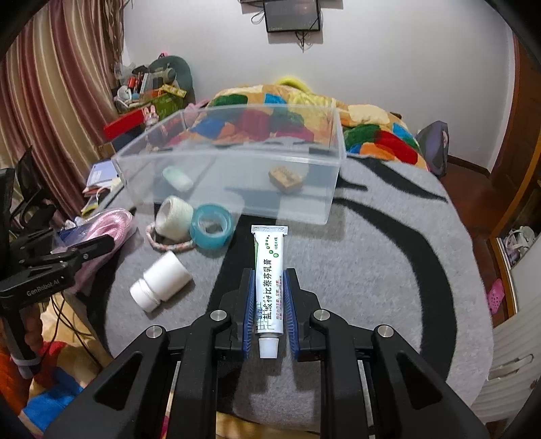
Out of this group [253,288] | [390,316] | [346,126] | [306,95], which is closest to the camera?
[253,288]

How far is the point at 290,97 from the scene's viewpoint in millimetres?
760

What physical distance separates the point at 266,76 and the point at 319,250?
5.697ft

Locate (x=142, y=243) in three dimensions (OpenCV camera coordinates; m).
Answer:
(-0.133, 0.021, 0.199)

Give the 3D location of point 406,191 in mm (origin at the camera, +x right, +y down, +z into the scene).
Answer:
(181, -42, 221)

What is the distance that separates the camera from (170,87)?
135.9 cm

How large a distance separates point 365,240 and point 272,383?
143mm

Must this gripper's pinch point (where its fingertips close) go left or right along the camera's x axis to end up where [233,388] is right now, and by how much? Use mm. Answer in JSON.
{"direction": "left", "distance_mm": 22}

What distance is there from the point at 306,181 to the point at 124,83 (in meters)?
2.262

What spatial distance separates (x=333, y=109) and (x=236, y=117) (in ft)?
0.470

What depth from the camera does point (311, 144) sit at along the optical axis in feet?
0.967

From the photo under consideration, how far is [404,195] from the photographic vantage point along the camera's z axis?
0.711 feet

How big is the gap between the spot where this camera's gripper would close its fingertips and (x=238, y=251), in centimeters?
6.0

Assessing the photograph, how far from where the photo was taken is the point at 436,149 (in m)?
1.111

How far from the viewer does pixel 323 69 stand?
1245mm

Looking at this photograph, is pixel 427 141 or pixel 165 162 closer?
pixel 165 162

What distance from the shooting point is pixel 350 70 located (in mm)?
1177

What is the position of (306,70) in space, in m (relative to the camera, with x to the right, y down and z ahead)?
(0.323, -1.207, 1.287)

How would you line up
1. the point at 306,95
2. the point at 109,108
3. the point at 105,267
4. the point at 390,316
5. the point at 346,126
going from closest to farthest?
the point at 390,316
the point at 105,267
the point at 346,126
the point at 306,95
the point at 109,108

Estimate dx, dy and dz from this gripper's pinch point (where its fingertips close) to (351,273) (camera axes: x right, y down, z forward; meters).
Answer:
(0.069, 0.004, 0.028)

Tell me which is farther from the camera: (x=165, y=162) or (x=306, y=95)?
(x=306, y=95)

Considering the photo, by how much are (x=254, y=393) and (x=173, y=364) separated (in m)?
0.073

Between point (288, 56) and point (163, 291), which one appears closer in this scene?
point (163, 291)

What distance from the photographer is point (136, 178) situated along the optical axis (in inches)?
8.41

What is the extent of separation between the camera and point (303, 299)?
8.9 cm

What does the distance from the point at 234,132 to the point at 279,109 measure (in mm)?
83

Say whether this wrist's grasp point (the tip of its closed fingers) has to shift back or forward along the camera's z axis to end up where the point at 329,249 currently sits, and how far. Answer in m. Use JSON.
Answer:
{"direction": "forward", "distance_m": 0.047}
